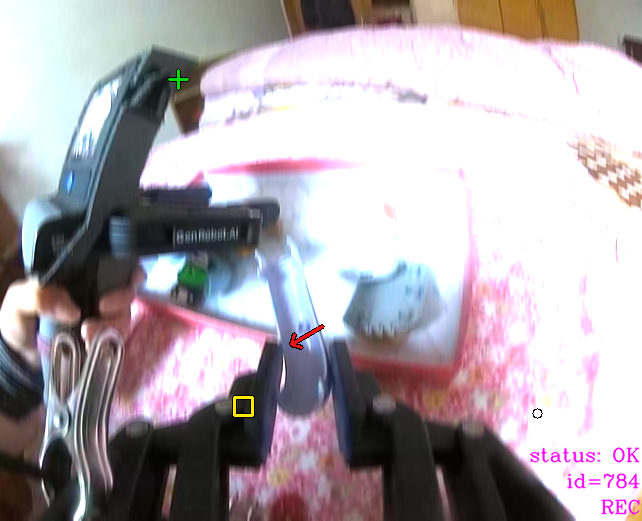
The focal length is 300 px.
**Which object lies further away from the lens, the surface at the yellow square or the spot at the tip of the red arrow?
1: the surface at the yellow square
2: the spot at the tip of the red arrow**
2

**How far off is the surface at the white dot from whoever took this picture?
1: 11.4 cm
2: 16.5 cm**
1

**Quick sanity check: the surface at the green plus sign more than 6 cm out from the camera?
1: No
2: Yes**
2

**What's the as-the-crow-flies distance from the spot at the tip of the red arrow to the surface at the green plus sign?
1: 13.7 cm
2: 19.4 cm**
1

